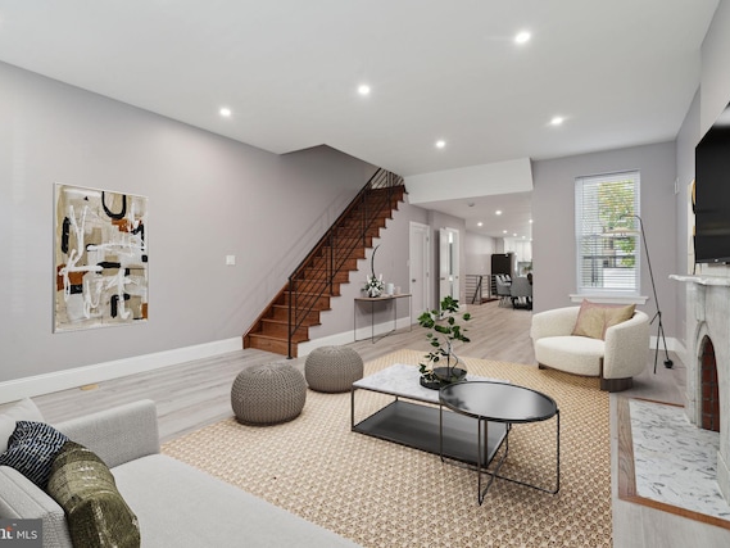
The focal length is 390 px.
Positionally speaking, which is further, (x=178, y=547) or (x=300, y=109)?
(x=300, y=109)

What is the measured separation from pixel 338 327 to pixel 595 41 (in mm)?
4498

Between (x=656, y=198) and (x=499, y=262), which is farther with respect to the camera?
(x=499, y=262)

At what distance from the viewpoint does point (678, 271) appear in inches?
202

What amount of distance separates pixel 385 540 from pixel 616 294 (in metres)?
5.50

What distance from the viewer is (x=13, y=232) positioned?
11.3 feet

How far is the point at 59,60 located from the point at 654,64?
5241mm

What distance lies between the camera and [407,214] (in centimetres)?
774

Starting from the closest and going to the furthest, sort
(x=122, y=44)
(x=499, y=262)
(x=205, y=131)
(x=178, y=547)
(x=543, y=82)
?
(x=178, y=547) → (x=122, y=44) → (x=543, y=82) → (x=205, y=131) → (x=499, y=262)

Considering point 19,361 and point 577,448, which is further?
point 19,361

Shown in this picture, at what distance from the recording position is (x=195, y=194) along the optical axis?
4.89m

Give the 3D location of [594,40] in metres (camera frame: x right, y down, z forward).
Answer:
(1.81, -1.84, 3.06)

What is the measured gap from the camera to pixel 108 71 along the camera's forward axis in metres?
3.54

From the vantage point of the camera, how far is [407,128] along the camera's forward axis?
5.00m

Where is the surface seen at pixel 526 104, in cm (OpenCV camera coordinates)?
(176, -185, 423)

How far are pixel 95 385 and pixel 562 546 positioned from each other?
13.6 ft

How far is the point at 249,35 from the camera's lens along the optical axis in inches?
119

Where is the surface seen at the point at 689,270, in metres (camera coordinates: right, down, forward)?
(3.54, -0.04, 4.22)

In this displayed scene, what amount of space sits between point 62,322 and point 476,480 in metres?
3.94

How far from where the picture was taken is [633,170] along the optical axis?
18.4 ft

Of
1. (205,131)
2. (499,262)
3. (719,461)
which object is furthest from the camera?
(499,262)

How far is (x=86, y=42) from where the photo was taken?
10.2 feet

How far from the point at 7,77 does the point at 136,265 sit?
1959 millimetres
